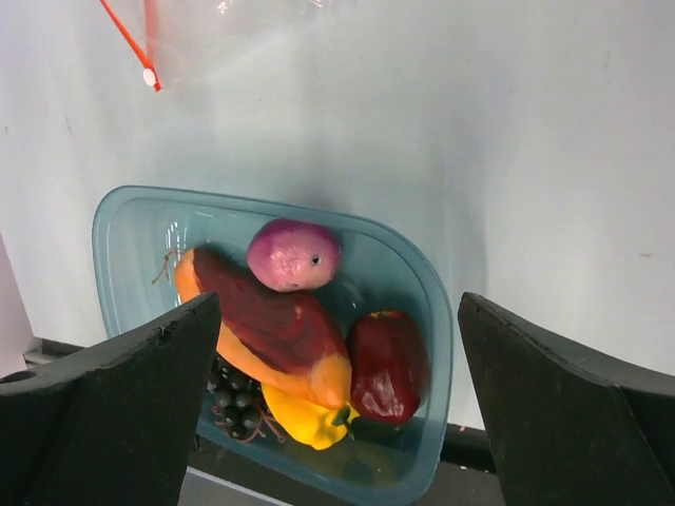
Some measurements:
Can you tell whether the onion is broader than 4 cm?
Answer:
Yes
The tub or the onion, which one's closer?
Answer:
The onion
